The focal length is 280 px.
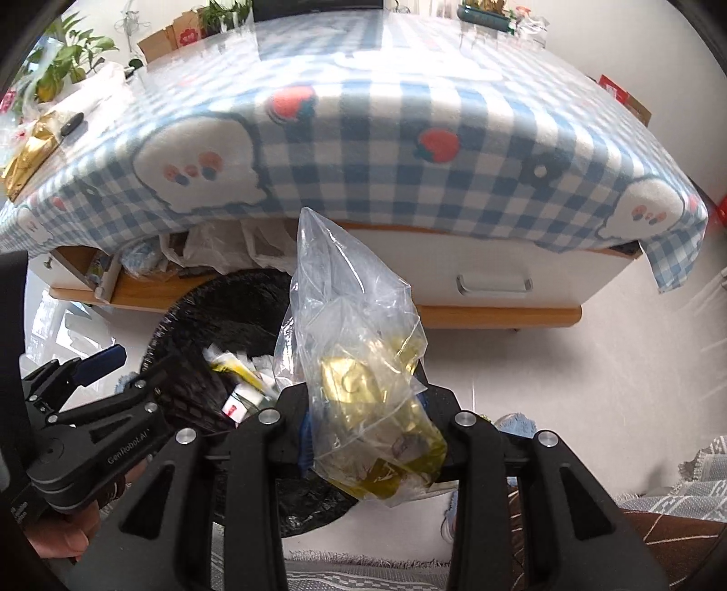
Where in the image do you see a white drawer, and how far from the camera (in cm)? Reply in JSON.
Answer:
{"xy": [495, 282], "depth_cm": 31.7}

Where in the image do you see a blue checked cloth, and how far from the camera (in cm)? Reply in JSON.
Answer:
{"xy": [409, 159], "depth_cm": 13.8}

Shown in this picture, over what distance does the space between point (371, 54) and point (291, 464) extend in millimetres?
237

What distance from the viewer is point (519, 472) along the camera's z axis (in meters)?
0.062

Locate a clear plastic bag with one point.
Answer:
(359, 346)

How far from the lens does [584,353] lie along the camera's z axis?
518mm

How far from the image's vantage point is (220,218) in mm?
192

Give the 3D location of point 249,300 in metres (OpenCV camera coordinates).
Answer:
(-0.145, 0.005, 0.312)

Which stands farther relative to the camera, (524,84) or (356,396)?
(524,84)

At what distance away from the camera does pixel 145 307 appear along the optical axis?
0.384m

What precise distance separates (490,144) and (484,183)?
0.028 meters

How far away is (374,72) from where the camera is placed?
0.410 ft

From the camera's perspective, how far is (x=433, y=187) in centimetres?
15.5

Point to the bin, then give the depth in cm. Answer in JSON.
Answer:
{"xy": [218, 309], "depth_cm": 30.3}

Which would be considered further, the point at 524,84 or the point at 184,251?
the point at 184,251

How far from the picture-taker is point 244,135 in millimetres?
123

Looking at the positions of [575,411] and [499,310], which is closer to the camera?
[499,310]

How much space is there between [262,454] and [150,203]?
0.210 meters

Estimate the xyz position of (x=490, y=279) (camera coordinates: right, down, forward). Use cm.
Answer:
(14.4, -2.0, 31.5)

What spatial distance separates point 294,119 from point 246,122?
2.7cm

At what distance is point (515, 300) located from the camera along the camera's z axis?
362 millimetres
